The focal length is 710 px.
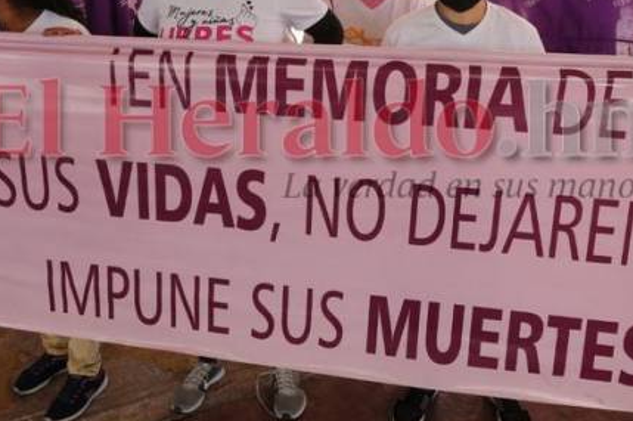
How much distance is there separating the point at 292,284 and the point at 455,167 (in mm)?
577

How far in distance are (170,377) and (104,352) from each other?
1.20 ft

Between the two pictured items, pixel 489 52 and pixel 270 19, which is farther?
pixel 270 19

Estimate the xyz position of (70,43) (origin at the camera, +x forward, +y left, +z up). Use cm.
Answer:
(206, 73, 50)

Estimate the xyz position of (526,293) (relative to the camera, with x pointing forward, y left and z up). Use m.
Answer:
(2.00, -0.57, -0.22)

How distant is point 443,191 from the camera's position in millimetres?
1964

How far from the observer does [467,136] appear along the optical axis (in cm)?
193

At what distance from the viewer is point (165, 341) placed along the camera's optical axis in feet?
7.38

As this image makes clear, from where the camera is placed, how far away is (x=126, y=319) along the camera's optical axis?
2.25 m

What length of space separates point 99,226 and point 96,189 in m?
0.12

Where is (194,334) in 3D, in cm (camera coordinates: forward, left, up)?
(222, 38, -37)

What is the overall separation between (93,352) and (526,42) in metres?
1.89

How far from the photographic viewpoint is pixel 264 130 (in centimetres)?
201

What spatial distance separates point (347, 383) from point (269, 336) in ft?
2.76

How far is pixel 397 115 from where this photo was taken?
1.94 metres

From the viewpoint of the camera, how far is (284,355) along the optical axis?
7.19 feet

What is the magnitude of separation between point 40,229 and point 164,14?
0.86 metres

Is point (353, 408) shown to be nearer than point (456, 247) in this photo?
No

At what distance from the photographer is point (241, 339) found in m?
2.19

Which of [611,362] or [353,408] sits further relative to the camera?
[353,408]

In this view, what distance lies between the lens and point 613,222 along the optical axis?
1913mm
